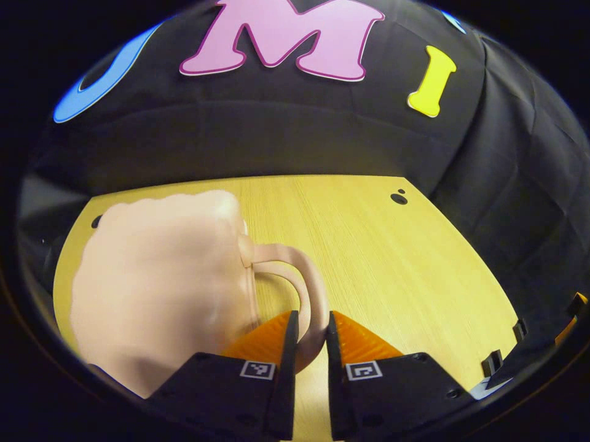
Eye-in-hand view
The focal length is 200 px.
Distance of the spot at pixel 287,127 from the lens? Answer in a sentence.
The estimated depth of the spot at pixel 287,127 from the camera is 397 mm.
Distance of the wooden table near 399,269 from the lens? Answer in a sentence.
The estimated depth of the wooden table near 399,269 from the camera is 332 mm.
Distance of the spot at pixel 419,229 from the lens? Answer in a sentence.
The estimated depth of the spot at pixel 419,229 from the camera is 436 mm.
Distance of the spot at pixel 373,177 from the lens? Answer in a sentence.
The estimated depth of the spot at pixel 373,177 from the camera is 592 mm.
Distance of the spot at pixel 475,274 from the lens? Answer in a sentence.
The estimated depth of the spot at pixel 475,274 from the camera is 302 mm.
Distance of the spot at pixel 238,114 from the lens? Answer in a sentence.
The estimated depth of the spot at pixel 238,114 from the camera is 342 mm.
